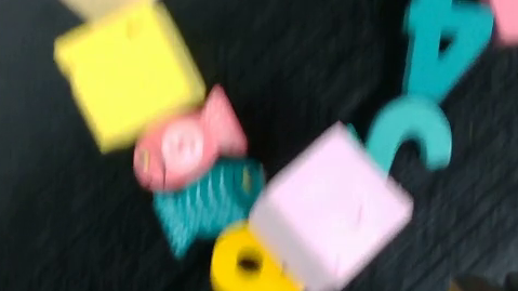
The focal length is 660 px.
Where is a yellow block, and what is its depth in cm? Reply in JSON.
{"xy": [129, 67], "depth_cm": 22.7}
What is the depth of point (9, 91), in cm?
26.6
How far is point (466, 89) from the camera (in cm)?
25.3
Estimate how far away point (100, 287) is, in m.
0.262
